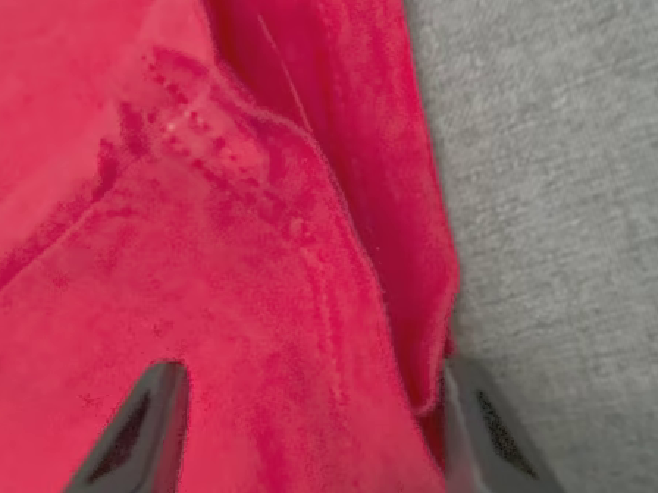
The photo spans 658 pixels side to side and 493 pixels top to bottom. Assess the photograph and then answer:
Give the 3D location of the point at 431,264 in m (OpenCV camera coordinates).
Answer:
(0.015, 0.003, 0.110)

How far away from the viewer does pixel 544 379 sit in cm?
9.9

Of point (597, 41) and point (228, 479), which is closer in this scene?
point (597, 41)

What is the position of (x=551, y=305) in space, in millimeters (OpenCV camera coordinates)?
(30, 8, 100)

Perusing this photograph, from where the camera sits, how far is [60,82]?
0.16m

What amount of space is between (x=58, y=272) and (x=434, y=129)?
0.252 ft

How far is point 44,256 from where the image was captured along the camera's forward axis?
13.9 cm

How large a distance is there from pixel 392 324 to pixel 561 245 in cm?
2.7

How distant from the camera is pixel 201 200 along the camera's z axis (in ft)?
0.39

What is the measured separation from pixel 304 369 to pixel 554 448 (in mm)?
41

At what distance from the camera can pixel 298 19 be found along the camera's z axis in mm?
126

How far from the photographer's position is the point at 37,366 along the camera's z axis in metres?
0.15

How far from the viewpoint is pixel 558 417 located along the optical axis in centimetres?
9.7

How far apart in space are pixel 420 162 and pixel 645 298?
38 millimetres

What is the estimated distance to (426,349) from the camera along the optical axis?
0.11 metres

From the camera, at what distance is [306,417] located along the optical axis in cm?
11.7

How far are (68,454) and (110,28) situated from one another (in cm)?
8.8

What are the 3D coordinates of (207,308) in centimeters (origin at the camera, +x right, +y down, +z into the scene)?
(-2.1, 1.1, 12.7)

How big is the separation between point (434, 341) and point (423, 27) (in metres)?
0.05

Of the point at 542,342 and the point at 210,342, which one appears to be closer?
the point at 542,342

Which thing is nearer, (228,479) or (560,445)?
(560,445)
